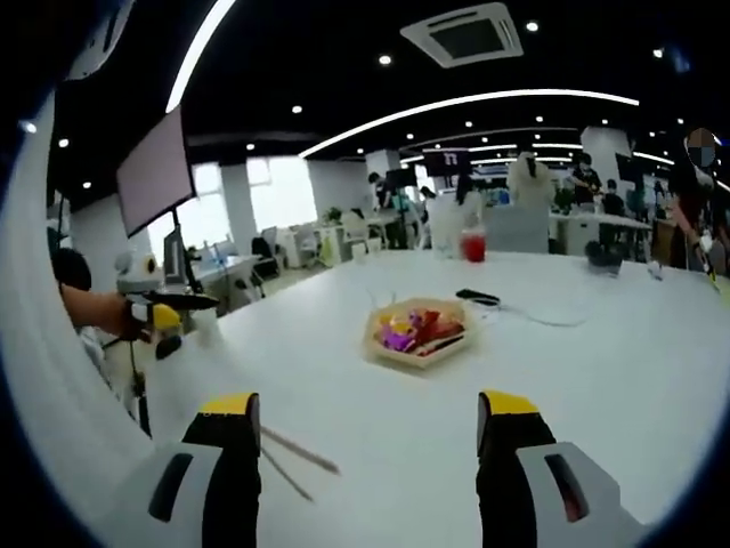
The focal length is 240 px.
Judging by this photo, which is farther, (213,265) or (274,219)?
(274,219)

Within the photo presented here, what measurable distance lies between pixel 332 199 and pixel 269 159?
1976 mm

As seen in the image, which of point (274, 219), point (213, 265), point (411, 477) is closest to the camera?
point (411, 477)

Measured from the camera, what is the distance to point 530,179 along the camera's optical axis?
68.92 inches

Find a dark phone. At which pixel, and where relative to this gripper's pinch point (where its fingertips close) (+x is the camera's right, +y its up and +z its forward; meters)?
[476, 297], offset (0.237, 0.023, 0.396)

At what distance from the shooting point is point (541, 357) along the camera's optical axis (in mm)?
300

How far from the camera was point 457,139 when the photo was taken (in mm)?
5288

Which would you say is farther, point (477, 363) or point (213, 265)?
point (213, 265)

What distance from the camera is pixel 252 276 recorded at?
2.309 metres

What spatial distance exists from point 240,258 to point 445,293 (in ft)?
7.619

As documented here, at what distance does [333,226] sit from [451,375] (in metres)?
3.929

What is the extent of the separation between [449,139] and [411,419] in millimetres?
6589

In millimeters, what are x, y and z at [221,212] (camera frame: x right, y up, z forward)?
(-2998, 1431, 4107)

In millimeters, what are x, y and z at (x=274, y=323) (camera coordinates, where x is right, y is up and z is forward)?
(-253, -107, 604)

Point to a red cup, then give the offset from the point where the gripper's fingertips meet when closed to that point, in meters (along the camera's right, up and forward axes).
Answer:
(473, 244), offset (0.365, 0.194, 0.681)

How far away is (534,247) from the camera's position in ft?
3.946

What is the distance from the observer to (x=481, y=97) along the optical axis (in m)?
2.516

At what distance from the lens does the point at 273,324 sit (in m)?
0.594

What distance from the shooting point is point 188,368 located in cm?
41.7

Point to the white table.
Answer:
[593,377]
